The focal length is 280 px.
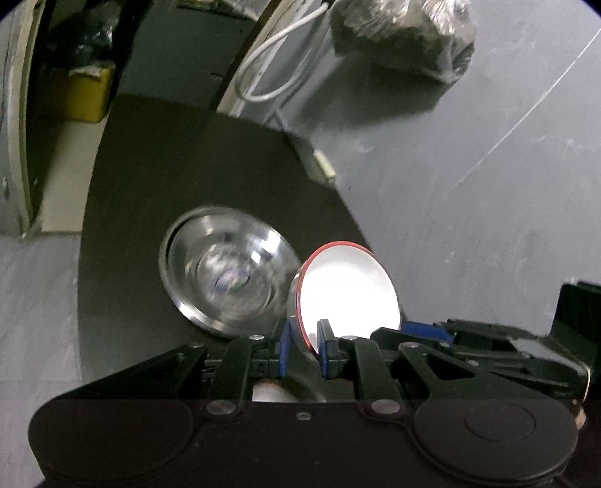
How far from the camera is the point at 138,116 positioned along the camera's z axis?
0.382 meters

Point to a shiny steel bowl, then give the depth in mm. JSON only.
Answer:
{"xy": [225, 270], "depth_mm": 307}

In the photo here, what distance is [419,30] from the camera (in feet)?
0.978

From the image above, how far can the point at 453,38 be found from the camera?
0.283m

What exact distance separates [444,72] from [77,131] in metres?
1.716

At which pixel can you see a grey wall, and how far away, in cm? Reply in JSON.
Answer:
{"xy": [470, 188], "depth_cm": 37.9}

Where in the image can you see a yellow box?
(83, 98)

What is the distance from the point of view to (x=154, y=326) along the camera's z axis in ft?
0.750

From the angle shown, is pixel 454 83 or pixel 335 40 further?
pixel 335 40

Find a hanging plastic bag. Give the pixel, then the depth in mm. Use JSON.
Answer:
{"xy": [406, 38], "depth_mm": 321}

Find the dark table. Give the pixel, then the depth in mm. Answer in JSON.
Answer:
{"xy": [169, 169], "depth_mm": 358}

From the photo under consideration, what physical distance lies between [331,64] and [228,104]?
360 mm

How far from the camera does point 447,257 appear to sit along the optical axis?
0.415m

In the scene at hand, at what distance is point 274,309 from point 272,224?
0.506ft

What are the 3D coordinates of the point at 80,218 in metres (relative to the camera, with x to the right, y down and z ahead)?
(-0.932, -0.161, 0.902)

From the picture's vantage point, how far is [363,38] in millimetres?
366

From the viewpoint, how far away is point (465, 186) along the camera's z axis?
0.384m

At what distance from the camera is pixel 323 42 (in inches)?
24.27

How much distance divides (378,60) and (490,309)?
468 millimetres

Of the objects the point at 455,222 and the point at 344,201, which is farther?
the point at 344,201

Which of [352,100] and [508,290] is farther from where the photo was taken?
[352,100]

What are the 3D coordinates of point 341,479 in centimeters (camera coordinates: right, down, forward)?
(0.7, 3.9, 3.8)
